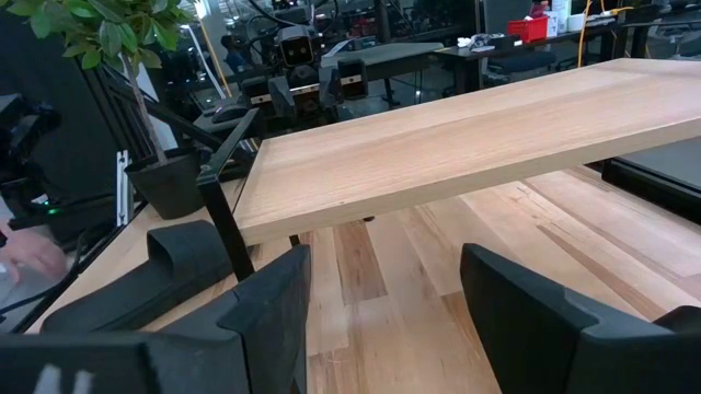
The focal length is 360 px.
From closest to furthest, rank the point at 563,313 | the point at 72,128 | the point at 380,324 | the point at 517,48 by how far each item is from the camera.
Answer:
1. the point at 563,313
2. the point at 380,324
3. the point at 72,128
4. the point at 517,48

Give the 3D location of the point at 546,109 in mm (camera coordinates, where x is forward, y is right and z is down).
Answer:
(294, 158, -73)

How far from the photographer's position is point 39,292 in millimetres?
488

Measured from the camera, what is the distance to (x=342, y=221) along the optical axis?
0.669 ft

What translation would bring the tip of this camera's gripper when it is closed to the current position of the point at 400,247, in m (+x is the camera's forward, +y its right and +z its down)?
(0.307, 0.042, 0.040)

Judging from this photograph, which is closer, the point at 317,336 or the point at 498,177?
the point at 498,177

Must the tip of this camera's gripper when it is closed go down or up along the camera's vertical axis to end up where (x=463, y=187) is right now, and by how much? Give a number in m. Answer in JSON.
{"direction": "up", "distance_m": 0.025}

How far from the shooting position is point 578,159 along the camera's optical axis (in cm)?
21.2

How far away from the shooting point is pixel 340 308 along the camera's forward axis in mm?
345

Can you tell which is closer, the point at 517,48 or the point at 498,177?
the point at 498,177

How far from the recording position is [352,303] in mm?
348

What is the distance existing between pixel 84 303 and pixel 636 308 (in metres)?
0.528

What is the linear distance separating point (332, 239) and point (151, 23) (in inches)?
15.70

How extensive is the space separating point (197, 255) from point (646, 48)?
153.06 inches

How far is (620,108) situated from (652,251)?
0.166 m

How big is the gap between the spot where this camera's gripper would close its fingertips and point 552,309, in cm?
5.0

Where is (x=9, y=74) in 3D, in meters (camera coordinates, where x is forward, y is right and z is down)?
(0.860, -0.844, -0.300)

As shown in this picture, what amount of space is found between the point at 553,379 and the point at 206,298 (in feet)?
1.327

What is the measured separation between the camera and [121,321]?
0.357 m

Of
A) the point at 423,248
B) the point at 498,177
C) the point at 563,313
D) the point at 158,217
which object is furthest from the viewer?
the point at 158,217

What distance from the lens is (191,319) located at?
0.062 metres

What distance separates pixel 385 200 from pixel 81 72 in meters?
0.698

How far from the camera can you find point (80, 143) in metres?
0.851

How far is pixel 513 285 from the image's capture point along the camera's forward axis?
0.256 feet

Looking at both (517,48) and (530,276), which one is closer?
(530,276)

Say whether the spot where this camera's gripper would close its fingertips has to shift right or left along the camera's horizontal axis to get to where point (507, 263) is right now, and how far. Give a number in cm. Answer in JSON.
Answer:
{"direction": "right", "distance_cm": 2.8}

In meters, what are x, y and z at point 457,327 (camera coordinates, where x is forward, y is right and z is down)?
(0.299, 0.086, 0.110)
